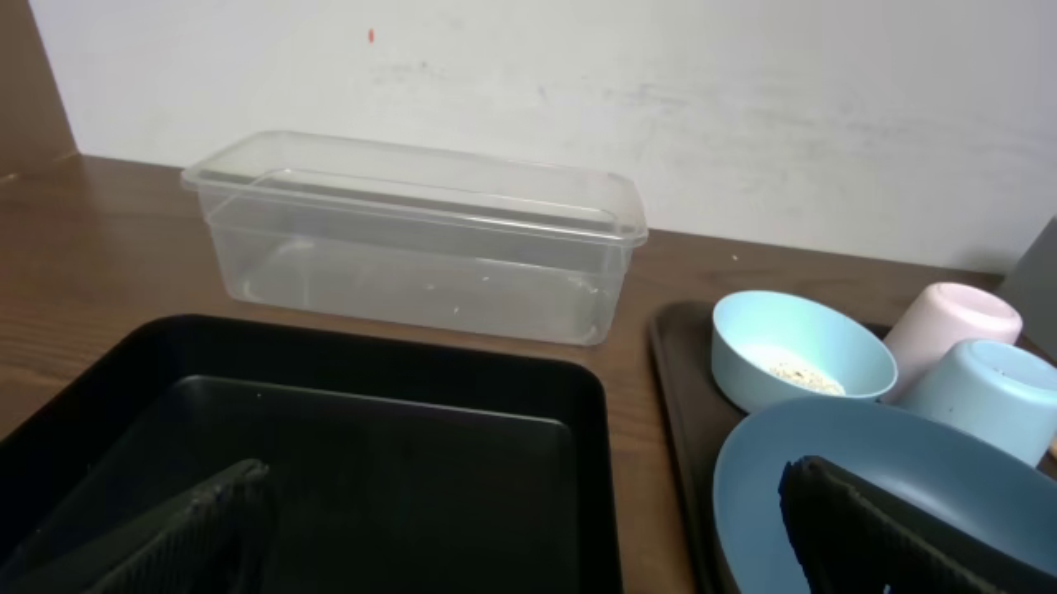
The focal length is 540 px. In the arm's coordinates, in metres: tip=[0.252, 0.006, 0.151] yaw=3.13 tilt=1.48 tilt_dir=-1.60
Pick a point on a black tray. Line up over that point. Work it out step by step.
Black tray: pixel (431, 446)
Spot straight below the gripper: below the picture
Offset right in the picture ≈ -0.035 m
Offset up in the picture ≈ 0.153 m
Picture right, in the arm's axes = (cos(yaw), sin(yaw)) = (cos(3.13), sin(3.13)) = (-1.000, 0.012)
Picture up, in the arm's axes = (-sin(yaw), cos(yaw)) = (-0.012, -1.000)
Move = offset right · picture right + offset up · picture up = -0.035 · (-1.000, 0.012) + 0.153 · (-0.012, -1.000) = (0.033, -0.153) m
New position = tip + move = (0.252, 0.006) + (0.033, -0.153) = (0.285, -0.147) m
Distance to move = √(0.033² + (-0.153)²) = 0.157 m
Lined up before the move (within 0.02 m)? 0.157 ≥ 0.02, so no
